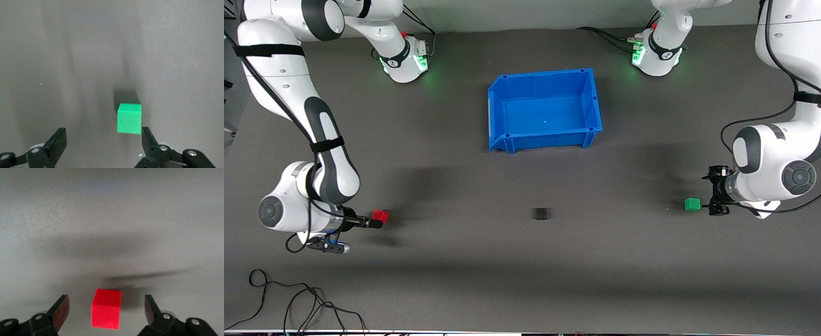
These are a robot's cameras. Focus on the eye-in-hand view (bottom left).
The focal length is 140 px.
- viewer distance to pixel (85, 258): 0.176 meters
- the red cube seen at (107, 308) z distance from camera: 0.153 meters
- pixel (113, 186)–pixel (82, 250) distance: 0.086 meters
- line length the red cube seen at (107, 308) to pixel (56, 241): 0.104 meters
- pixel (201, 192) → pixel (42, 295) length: 0.242 meters
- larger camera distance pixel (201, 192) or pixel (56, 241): pixel (56, 241)
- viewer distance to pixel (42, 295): 0.196 meters
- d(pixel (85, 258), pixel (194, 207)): 0.141 meters
